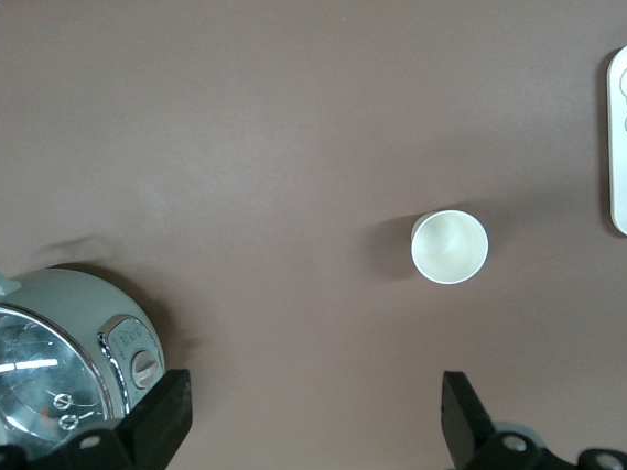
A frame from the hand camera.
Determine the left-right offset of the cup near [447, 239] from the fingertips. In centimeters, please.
13.7 to the right
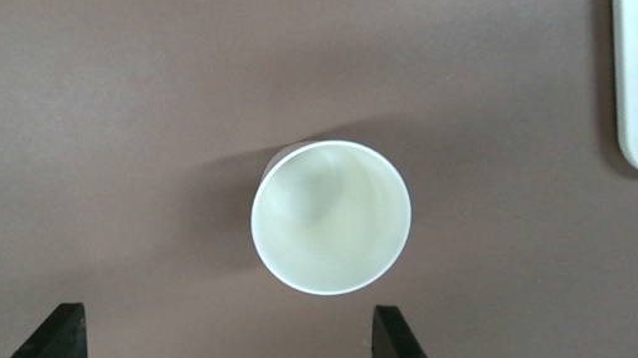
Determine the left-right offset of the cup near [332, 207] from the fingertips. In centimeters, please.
5.8 to the right
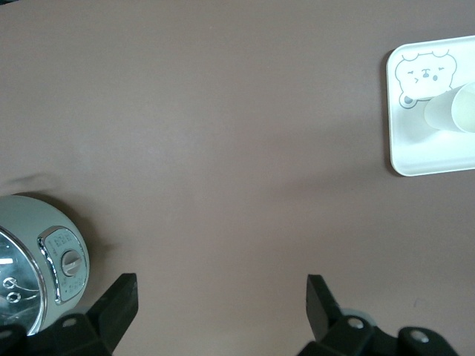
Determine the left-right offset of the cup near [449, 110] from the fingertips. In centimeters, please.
31.6 to the right
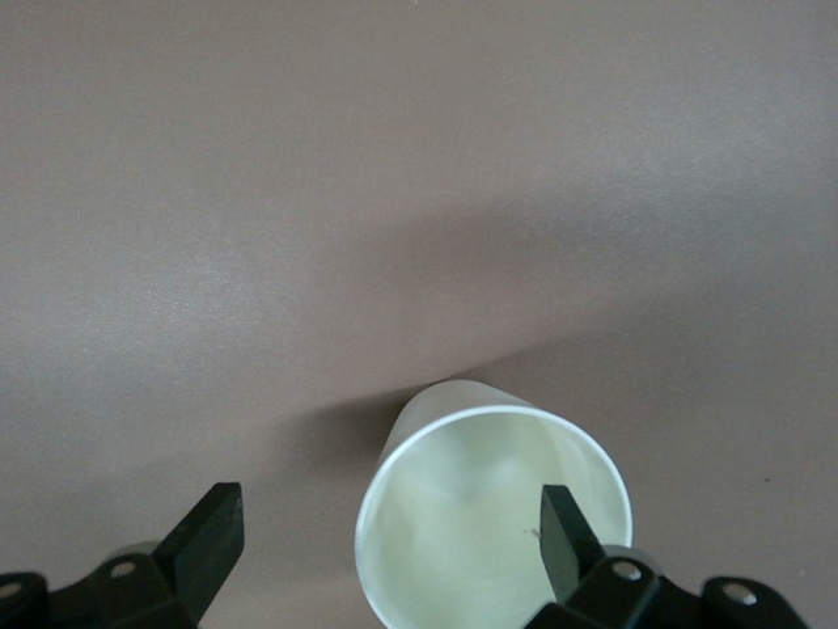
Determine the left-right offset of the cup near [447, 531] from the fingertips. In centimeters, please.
2.0 to the right
